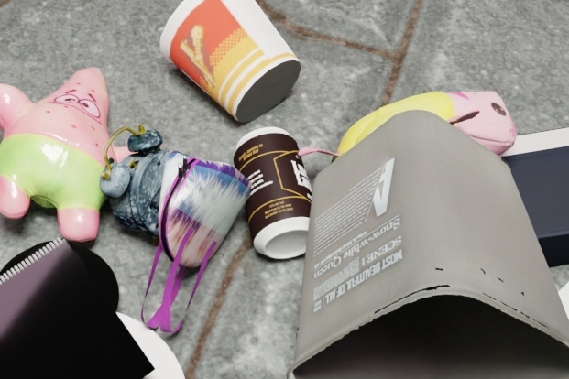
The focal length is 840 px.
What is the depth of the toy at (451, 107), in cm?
88.0
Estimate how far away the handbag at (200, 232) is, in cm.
81.8
